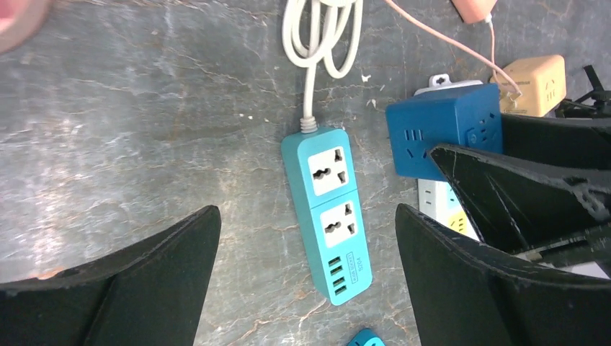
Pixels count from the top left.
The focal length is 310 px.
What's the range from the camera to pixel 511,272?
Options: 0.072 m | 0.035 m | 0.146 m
0.072 m
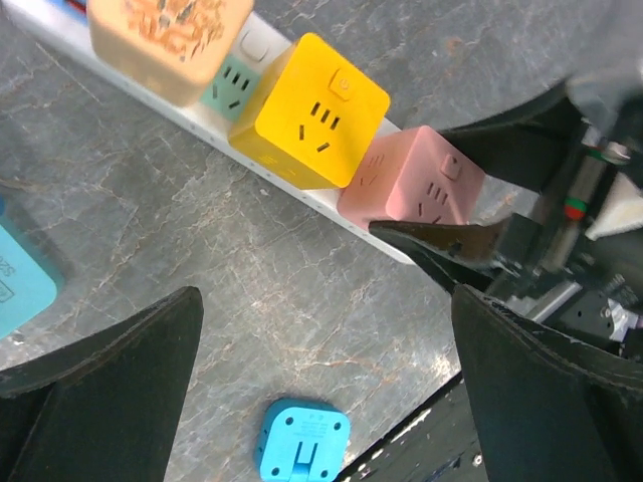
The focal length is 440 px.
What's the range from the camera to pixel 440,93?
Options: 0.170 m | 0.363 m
0.363 m
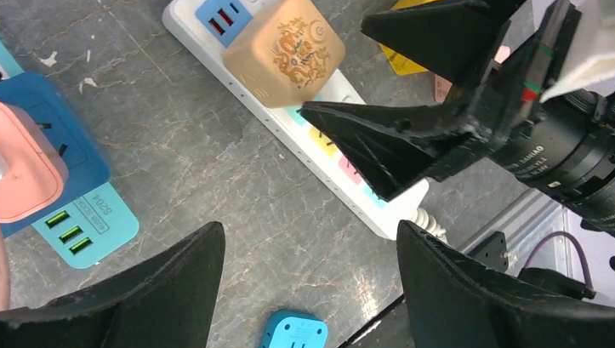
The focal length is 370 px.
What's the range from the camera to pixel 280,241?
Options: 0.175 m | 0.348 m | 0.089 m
0.348 m
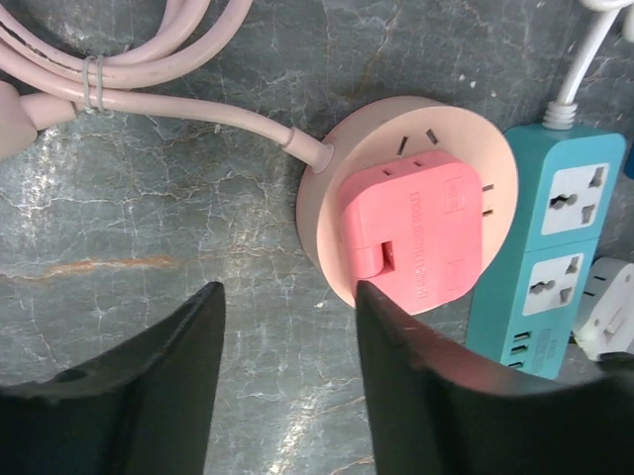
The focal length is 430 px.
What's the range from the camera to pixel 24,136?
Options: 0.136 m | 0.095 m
0.136 m
